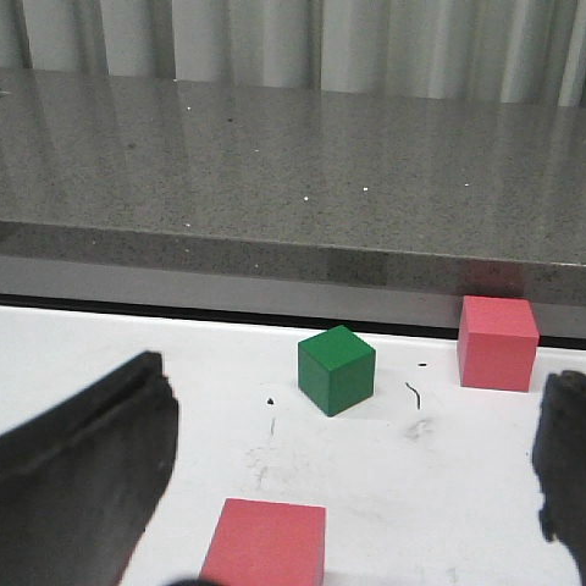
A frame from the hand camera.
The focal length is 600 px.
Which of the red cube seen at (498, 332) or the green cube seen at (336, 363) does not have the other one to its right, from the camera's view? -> The red cube.
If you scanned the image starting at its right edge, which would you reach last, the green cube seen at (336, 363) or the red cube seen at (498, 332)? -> The green cube.
